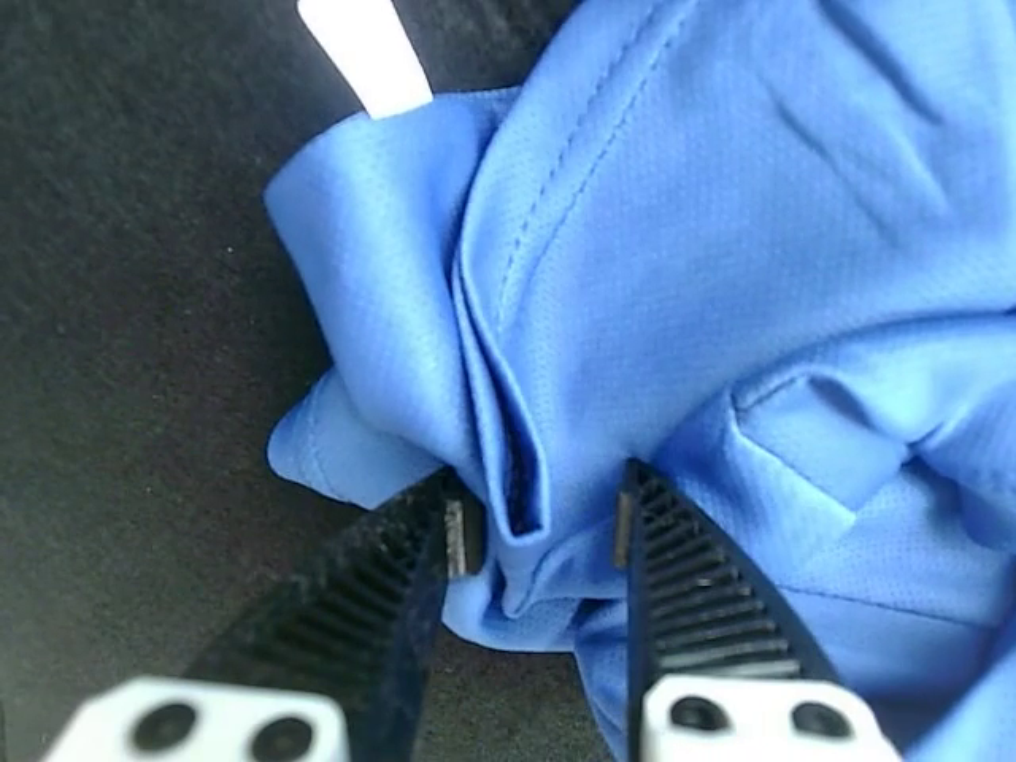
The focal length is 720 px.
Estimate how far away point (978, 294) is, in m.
0.12
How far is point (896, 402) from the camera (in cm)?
12.1
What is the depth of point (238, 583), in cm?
18.8
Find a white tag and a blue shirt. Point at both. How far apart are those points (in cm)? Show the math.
White tag: at (365, 56), depth ≈ 13.5 cm
Blue shirt: at (746, 237), depth ≈ 12.3 cm
Difference in the image plane ≈ 7.6 cm
Depth difference = 13.5 - 12.3 = 1.2 cm
Distance = √(difference in the image plane² + depth difference²) = √(7.6² + 1.2²) = 7.7 cm
